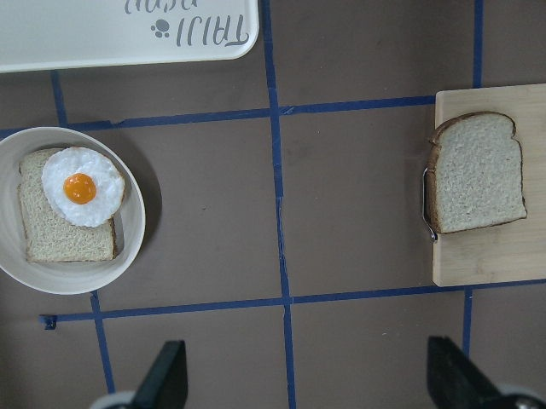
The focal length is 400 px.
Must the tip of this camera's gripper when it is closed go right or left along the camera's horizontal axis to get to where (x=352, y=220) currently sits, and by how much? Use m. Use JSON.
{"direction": "right", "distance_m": 0.085}

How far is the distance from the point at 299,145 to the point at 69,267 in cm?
32.1

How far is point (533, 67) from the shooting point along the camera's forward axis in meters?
0.458

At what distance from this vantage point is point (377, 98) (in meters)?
0.461

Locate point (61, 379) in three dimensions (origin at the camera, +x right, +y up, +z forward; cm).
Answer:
(-28.7, -23.6, 53.2)

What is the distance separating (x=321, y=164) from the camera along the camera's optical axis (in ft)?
1.562

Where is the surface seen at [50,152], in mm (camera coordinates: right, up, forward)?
(-255, 60, 451)

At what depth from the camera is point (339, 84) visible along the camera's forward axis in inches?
17.99

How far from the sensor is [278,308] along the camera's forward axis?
515mm

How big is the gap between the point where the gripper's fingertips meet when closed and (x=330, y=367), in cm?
41.4

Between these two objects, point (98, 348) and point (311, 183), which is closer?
point (311, 183)

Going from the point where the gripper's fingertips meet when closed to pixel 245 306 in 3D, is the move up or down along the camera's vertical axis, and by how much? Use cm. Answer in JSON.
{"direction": "down", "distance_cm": 7.4}

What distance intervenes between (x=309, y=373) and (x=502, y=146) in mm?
374

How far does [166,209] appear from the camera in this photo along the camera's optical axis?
0.484 metres

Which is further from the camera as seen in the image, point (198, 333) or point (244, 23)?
point (198, 333)

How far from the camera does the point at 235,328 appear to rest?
52.0cm

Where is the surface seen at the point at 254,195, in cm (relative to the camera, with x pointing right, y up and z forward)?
(-2.5, 1.1, 48.2)

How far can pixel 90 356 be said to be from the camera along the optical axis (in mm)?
525

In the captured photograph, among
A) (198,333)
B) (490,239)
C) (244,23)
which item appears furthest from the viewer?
(198,333)

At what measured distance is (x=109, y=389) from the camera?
0.536 m

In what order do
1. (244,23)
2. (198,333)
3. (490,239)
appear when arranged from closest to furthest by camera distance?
(244,23) → (490,239) → (198,333)

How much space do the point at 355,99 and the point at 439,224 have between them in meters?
0.177

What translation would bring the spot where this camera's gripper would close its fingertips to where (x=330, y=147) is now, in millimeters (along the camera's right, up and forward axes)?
(55, 125, 312)

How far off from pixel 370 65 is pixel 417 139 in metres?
0.104

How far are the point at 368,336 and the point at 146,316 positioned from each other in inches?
11.49

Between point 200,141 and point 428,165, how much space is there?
26.9cm

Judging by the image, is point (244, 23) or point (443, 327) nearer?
point (244, 23)
